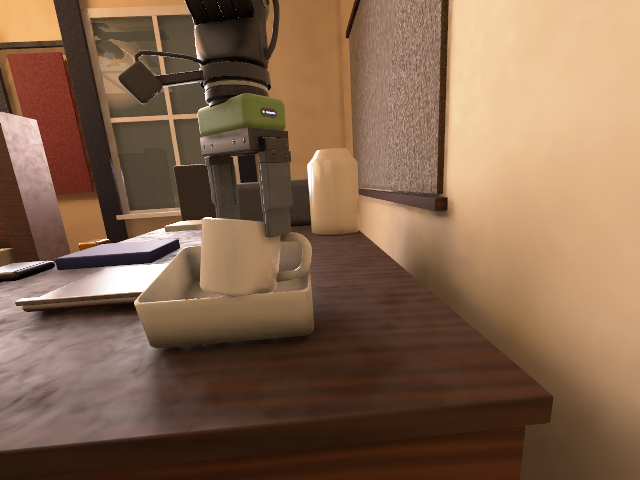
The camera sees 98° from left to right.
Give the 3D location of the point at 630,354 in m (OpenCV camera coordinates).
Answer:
(0.431, 0.159, 0.384)

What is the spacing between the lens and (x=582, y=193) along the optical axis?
434 mm

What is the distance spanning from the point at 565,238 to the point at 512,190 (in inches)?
5.94

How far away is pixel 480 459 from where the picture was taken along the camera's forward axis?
22.6cm

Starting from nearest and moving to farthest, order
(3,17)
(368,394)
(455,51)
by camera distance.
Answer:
(368,394), (455,51), (3,17)

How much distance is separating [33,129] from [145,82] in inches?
93.24

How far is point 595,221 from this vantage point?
417 millimetres

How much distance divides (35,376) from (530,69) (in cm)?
83.9

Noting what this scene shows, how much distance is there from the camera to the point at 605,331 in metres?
0.414

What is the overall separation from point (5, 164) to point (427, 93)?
2.318 meters

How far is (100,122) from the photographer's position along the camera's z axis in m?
2.439

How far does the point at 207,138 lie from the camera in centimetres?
29.9

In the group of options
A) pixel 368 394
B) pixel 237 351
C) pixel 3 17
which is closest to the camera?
pixel 368 394

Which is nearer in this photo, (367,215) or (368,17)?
(368,17)

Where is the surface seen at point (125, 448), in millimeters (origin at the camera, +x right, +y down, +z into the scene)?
(-136, 146, 193)

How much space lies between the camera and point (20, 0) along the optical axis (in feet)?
7.573

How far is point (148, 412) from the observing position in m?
0.214

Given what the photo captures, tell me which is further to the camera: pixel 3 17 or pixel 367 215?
pixel 3 17

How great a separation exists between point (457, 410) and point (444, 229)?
753 millimetres

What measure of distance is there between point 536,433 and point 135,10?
3.549 meters

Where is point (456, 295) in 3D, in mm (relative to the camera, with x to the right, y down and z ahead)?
(412, 168, 834)

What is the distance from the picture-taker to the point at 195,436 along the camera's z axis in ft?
0.638

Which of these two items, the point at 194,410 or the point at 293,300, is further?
the point at 293,300
